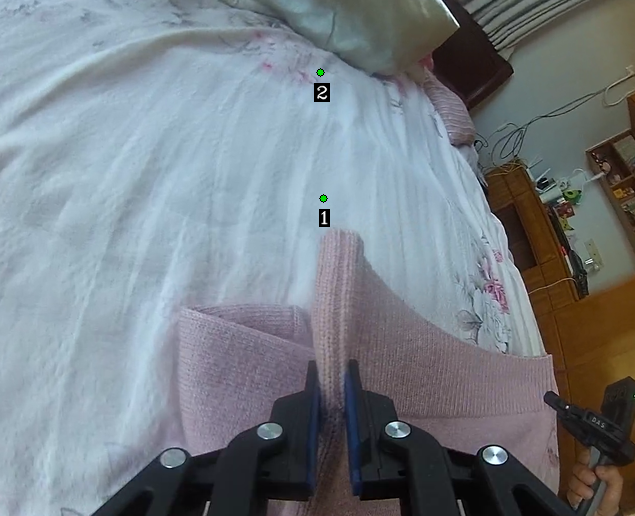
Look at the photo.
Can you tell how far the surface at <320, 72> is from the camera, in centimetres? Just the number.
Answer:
44.3
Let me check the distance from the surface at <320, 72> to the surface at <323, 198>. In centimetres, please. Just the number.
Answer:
27.6
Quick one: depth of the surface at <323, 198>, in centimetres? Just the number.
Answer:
30.6
